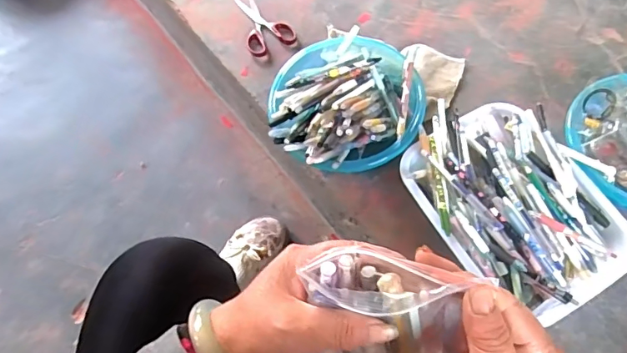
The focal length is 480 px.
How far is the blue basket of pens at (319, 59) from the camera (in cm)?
71.9
